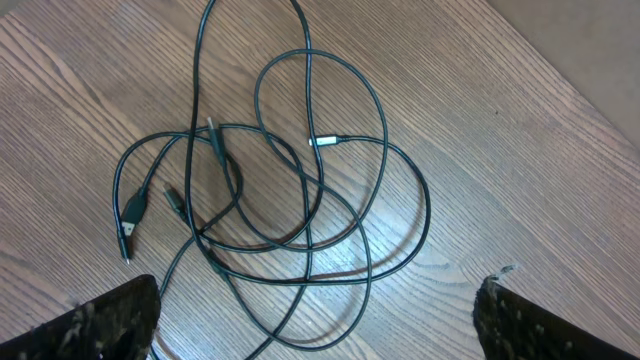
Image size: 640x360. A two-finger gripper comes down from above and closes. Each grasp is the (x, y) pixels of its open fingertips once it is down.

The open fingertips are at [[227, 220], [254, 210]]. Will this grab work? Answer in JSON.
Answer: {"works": false, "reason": "slips"}

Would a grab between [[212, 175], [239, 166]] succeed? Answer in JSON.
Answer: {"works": true}

